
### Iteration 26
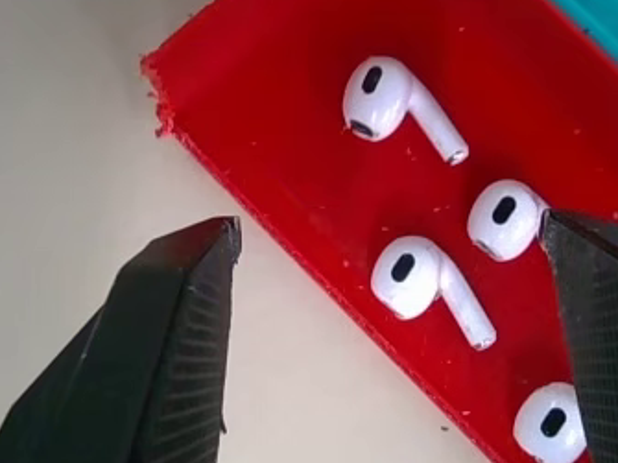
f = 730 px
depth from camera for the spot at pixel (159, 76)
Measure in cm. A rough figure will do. 16

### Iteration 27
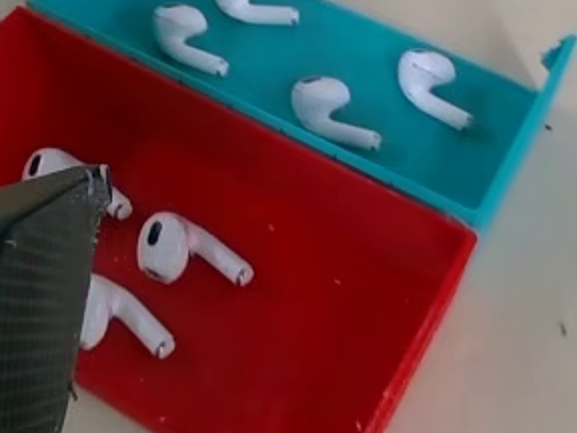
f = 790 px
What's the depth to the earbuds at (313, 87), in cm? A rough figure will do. 24

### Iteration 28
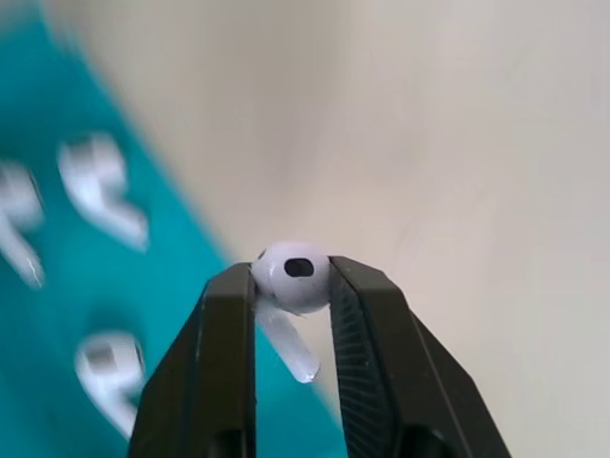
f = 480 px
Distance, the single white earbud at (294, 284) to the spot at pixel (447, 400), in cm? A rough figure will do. 4
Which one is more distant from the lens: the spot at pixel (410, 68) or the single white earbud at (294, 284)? spot at pixel (410, 68)
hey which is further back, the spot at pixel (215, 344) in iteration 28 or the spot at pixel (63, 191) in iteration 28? spot at pixel (63, 191) in iteration 28

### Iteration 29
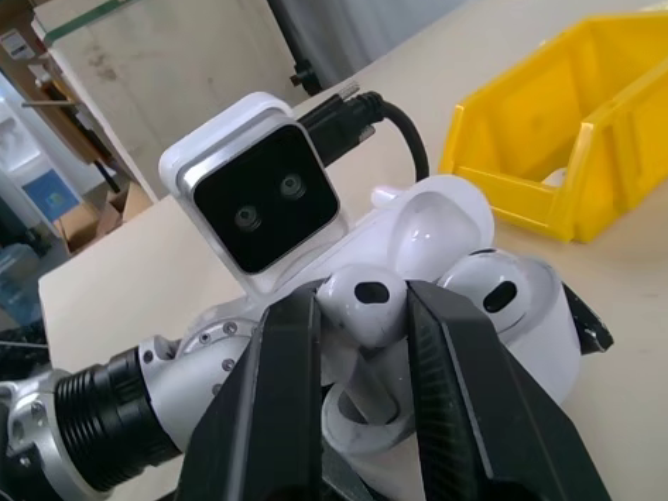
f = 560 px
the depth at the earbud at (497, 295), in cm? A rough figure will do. 11
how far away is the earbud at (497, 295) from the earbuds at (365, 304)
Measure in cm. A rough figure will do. 3
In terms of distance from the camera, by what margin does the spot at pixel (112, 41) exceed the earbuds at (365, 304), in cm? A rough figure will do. 83
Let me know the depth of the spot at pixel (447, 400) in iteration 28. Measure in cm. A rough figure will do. 6
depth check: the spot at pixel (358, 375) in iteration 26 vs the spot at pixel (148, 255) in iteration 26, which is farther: spot at pixel (358, 375) in iteration 26
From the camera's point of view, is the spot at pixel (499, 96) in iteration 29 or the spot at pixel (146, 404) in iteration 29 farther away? spot at pixel (499, 96) in iteration 29
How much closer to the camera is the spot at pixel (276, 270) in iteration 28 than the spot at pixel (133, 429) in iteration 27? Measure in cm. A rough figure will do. 12
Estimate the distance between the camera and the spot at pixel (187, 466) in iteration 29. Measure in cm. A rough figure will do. 6
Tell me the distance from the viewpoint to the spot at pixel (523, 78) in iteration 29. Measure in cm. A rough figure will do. 39
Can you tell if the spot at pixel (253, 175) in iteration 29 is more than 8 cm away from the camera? Yes.
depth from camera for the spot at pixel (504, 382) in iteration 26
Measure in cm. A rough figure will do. 18
